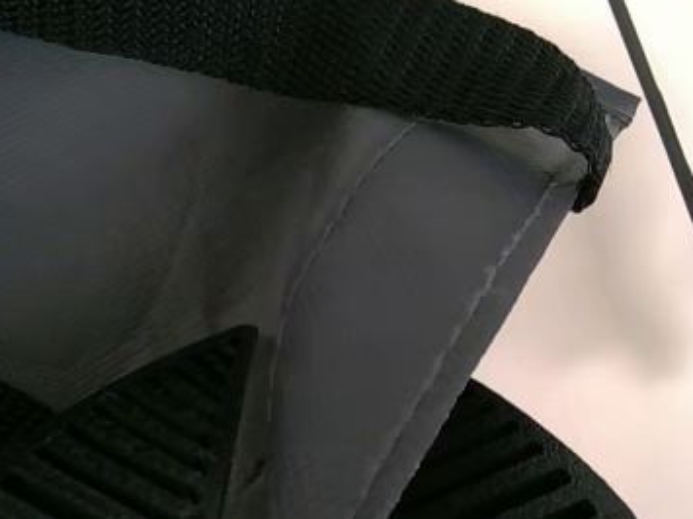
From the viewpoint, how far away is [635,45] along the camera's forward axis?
0.556 m

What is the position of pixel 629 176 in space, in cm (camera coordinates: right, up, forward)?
(18.9, 5.5, 50.8)

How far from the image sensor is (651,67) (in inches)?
21.86

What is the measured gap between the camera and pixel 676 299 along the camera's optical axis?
1.609ft

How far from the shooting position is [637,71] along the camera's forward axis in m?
0.547

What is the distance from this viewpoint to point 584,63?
1.721 ft

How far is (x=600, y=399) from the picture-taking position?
43.4cm

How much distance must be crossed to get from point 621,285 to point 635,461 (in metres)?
0.108

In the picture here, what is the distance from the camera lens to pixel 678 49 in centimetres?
57.9

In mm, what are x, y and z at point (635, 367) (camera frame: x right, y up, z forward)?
(174, -65, 455)

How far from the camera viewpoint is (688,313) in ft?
1.611

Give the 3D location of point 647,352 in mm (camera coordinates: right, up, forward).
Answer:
(184, -57, 462)

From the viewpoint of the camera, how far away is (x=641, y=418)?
444mm
